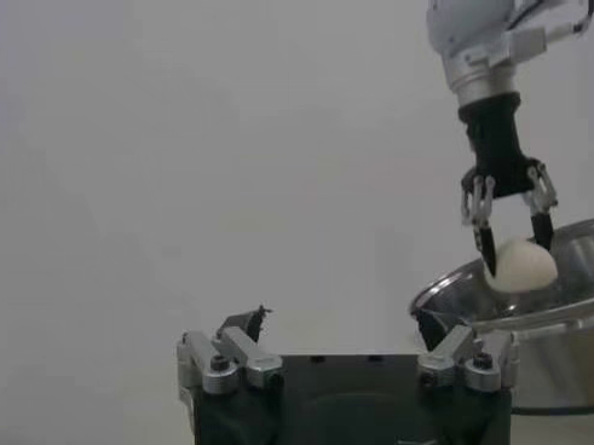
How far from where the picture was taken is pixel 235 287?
2.255 ft

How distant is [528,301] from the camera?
431 millimetres

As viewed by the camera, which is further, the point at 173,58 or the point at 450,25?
the point at 173,58

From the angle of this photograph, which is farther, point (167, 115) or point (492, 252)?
point (167, 115)

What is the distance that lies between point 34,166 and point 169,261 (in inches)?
10.25

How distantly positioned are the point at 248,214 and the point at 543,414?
52.5 cm

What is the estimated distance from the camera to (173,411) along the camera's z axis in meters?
0.66

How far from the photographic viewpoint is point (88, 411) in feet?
2.12

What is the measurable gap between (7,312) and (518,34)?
2.605 feet

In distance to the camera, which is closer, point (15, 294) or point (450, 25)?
point (450, 25)

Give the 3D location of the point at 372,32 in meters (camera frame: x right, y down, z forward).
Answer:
(0.143, -0.361, 0.754)

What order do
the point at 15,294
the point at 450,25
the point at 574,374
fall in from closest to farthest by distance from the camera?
the point at 574,374, the point at 450,25, the point at 15,294

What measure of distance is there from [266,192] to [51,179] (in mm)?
346

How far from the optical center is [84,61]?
2.220 ft

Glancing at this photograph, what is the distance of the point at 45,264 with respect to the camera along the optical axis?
65.3 cm

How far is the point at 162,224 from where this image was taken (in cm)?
67.9

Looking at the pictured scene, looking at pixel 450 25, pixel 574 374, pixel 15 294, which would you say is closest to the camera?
pixel 574 374

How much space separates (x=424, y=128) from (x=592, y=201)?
39.8cm

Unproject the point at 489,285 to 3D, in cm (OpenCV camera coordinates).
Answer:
(24.3, 8.0, 48.9)

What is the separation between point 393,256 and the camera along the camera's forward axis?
737mm

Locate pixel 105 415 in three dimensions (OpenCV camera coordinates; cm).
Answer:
(-30.7, 31.1, 65.0)

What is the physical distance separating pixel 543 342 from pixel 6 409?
2.464 feet

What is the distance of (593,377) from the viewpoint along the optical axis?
248 mm
